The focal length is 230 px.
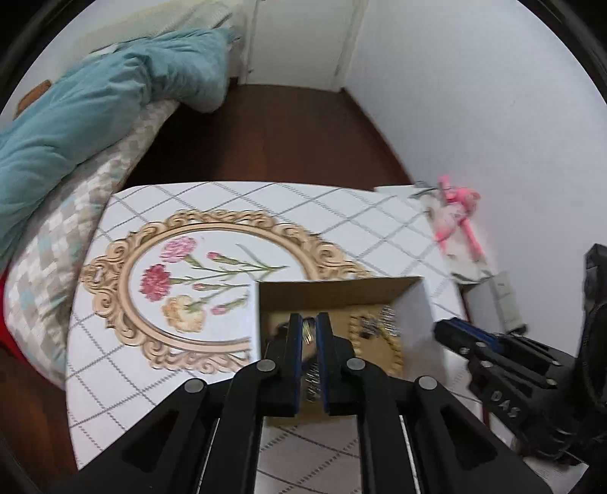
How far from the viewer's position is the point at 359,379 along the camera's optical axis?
70 mm

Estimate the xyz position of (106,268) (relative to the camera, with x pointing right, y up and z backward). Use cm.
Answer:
(-26.2, -1.3, -22.4)

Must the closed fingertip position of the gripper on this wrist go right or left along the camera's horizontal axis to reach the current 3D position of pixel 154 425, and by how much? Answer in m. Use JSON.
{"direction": "left", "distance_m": 0.044}

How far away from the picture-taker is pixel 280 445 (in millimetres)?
175

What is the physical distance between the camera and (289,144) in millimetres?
1148

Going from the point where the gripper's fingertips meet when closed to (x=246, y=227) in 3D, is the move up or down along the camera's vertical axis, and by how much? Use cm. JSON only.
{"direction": "up", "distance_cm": 7.5}

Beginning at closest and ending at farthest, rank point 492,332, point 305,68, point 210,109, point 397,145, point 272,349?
point 272,349 < point 492,332 < point 210,109 < point 397,145 < point 305,68

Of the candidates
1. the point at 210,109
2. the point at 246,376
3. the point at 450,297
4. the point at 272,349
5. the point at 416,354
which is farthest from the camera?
the point at 210,109

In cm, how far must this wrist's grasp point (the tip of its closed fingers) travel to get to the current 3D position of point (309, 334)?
10.7

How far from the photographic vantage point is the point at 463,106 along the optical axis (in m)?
0.610

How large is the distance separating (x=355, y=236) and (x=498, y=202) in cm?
64.7

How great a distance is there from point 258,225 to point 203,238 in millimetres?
75

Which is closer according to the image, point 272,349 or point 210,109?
point 272,349

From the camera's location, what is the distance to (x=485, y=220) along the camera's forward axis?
0.635 meters

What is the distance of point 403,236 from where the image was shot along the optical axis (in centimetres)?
34.4

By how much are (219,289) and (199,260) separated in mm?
46

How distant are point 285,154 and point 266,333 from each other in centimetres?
105.3

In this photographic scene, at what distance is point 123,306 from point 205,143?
1.109 meters

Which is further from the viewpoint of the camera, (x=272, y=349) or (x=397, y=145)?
(x=397, y=145)

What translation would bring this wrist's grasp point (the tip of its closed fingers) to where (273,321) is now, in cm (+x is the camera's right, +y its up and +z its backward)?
(-3.3, -3.2, -11.0)

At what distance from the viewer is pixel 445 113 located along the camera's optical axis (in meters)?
0.717

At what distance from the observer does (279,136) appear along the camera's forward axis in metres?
1.171

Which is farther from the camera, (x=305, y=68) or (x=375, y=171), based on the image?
(x=305, y=68)

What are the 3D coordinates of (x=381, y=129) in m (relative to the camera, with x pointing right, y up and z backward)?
(0.484, 0.821, -1.273)

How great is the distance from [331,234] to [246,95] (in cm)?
172.3

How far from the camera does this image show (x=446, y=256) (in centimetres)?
67.1

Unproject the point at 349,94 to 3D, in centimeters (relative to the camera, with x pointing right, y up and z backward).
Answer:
(38.0, 140.0, -161.7)
